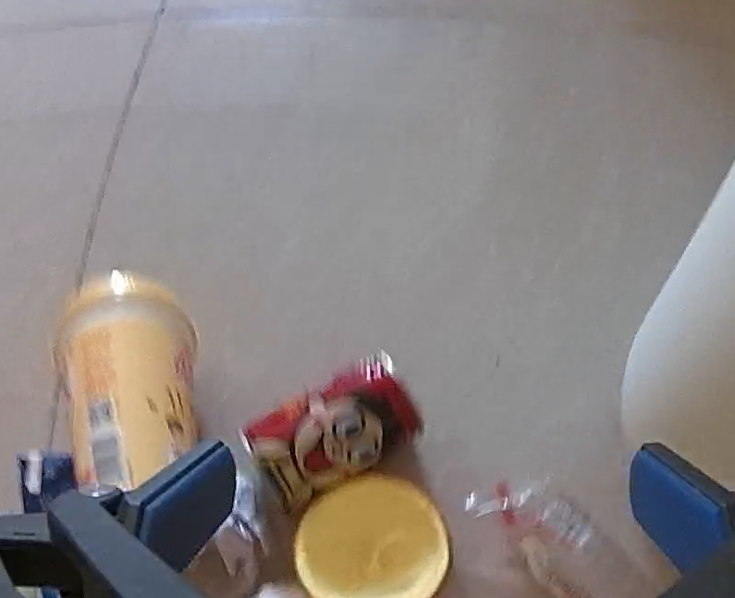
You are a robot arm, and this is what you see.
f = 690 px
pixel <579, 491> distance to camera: 35 centimetres
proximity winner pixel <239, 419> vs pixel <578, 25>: pixel <239, 419>
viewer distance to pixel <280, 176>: 45 centimetres
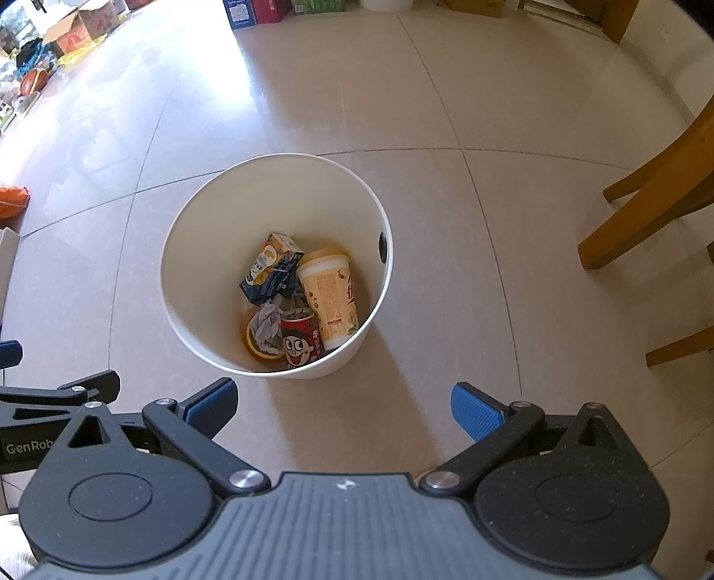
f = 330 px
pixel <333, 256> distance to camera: 45 centimetres
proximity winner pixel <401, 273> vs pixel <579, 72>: pixel <401, 273>
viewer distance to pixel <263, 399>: 51 centimetres
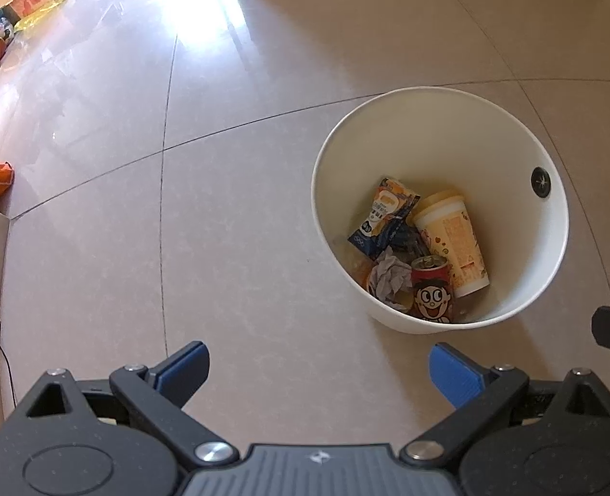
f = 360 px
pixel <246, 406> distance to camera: 50 centimetres
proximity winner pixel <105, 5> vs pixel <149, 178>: pixel <149, 178>
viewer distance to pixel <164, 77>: 78 centimetres
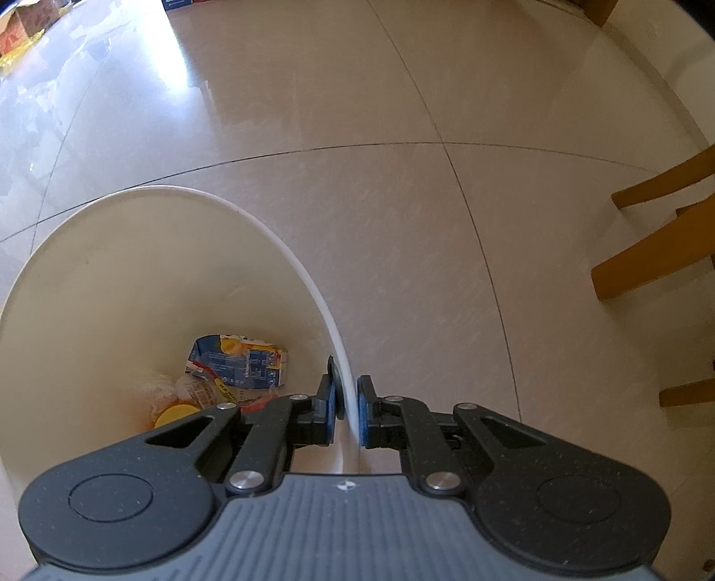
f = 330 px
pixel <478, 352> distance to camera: 41 centimetres
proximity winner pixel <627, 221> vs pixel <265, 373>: pixel <265, 373>
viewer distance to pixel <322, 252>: 43 centimetres
